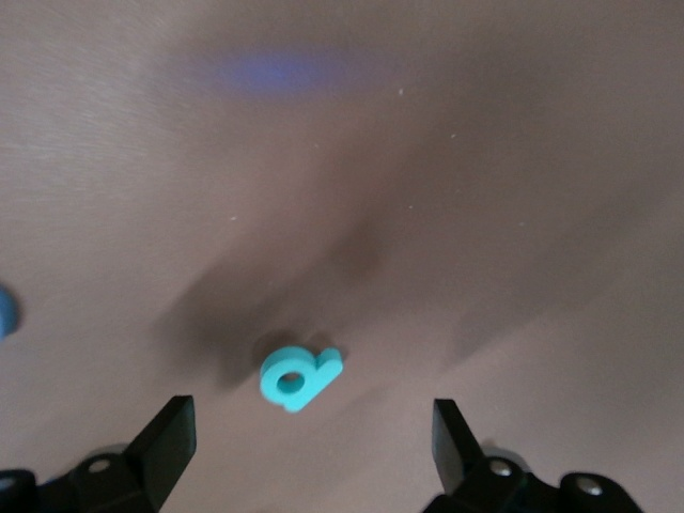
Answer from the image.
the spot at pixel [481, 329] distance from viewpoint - 0.18 metres.
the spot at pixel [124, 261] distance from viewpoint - 0.14 metres.
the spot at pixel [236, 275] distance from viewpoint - 0.15 metres.
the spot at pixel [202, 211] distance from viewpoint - 0.14 metres.
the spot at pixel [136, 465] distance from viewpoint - 0.11 metres.
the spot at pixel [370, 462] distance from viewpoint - 0.20 metres.
